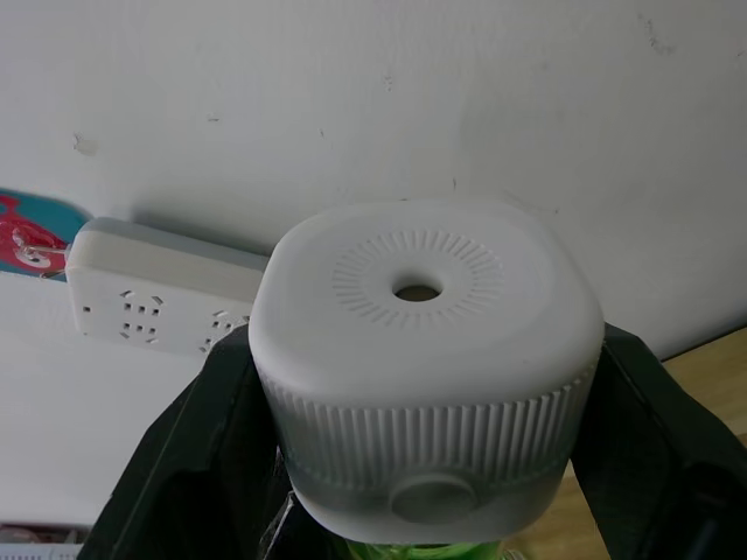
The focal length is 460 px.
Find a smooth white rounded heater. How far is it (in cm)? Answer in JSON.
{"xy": [426, 333], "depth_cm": 6.7}
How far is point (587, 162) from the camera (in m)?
0.195
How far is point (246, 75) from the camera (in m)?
0.161
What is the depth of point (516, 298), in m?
0.072
